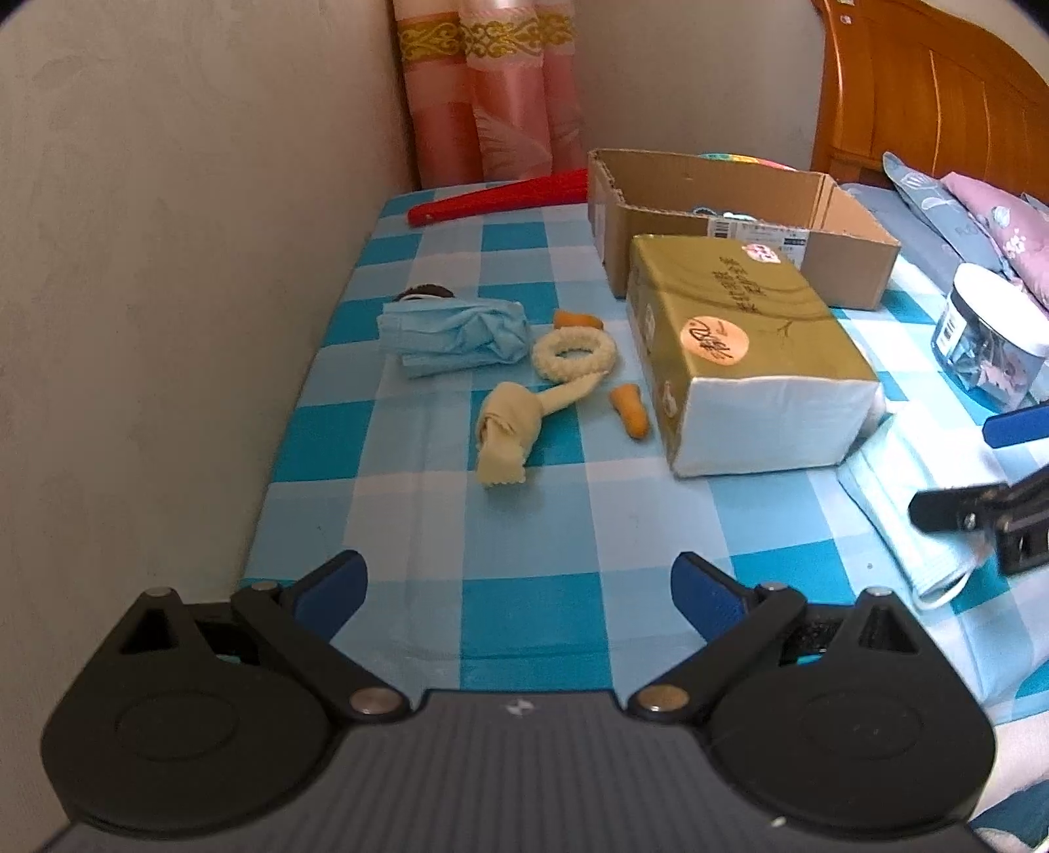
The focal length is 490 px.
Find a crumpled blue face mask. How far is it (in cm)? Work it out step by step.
Location: (456, 332)
Endpoints: (379, 342), (528, 325)
Size in the image = √((528 - 379)² + (342 - 325)²) = 150 px
Physical size ≈ 8.4 cm
Depth = focal length · physical size / size in the image = 490 · 8.4 / 150 = 27.4 cm
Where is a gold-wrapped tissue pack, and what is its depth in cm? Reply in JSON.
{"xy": [741, 342], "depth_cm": 18.8}
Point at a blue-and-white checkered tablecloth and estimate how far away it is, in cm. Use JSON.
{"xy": [525, 617], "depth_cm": 18.1}
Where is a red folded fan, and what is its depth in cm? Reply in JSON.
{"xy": [499, 197], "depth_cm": 43.8}
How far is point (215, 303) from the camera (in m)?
0.192
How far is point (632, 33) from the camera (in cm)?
82.5
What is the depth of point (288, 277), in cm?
27.0
